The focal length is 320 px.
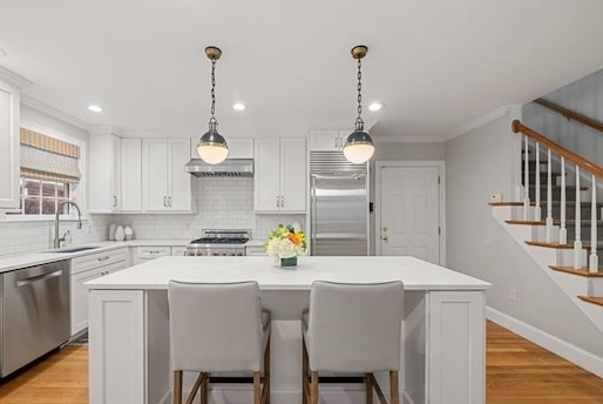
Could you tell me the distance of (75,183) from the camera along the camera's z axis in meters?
4.03

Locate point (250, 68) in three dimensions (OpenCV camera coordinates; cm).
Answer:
(-42, -108, 262)

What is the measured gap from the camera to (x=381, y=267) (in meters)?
2.28

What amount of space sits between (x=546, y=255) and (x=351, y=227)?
1.98m

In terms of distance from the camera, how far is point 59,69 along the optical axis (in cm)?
258

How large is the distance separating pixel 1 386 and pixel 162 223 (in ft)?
8.94

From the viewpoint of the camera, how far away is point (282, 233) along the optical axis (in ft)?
7.33

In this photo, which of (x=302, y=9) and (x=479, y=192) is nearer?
(x=302, y=9)

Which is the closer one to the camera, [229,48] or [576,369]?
[229,48]

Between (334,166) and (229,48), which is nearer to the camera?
(229,48)

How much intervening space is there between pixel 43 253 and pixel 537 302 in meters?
4.99

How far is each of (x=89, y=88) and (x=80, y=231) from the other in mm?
1985

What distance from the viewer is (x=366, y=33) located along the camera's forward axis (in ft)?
7.08

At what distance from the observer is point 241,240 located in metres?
4.31

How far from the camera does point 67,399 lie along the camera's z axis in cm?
211

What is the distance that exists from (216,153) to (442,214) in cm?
383

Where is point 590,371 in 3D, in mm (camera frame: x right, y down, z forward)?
(2370, 1403, 2681)

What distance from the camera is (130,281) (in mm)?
1719

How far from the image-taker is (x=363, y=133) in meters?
2.29

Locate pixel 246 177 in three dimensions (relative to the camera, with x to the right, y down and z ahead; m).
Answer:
(-0.82, -0.35, 4.71)

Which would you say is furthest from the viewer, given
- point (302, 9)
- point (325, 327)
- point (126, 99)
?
point (126, 99)

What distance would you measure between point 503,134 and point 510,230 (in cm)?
109

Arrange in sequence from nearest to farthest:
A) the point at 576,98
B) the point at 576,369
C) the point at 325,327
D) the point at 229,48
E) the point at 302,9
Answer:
the point at 325,327 → the point at 302,9 → the point at 229,48 → the point at 576,369 → the point at 576,98
